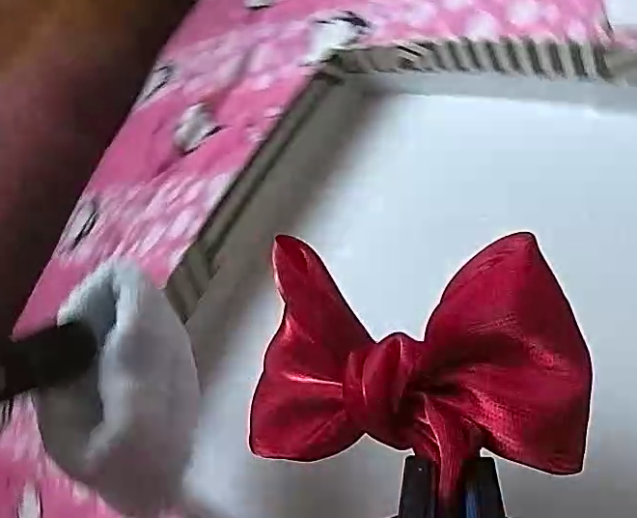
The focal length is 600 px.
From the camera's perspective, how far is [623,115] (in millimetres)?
222

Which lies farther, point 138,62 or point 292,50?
point 138,62

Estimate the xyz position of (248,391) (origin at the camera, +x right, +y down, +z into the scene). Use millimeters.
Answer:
(-31, 56, 251)

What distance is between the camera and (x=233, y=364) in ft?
0.865

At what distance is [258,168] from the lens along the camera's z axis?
288 millimetres

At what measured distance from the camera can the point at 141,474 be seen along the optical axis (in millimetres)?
168

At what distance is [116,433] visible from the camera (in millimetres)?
164

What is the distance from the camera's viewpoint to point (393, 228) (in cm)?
25.7

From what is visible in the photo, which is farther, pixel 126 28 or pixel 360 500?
pixel 126 28

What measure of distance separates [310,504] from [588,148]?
179mm

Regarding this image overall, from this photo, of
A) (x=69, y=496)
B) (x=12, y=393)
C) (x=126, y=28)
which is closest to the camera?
(x=12, y=393)

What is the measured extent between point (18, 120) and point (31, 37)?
0.283 feet

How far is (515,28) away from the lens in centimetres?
27.9

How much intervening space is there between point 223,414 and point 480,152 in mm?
161

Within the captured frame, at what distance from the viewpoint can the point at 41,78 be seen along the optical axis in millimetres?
554

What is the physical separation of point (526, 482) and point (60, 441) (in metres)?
0.149

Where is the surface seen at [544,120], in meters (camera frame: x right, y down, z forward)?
(0.097, -0.063, 0.244)

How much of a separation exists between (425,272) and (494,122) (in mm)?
82

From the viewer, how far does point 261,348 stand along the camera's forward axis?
10.25 inches

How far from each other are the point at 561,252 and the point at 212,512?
172 mm

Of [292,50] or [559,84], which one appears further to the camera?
[292,50]

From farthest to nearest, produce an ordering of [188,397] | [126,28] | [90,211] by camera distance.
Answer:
1. [126,28]
2. [90,211]
3. [188,397]

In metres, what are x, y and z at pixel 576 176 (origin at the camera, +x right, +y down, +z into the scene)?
(0.101, -0.035, 0.220)
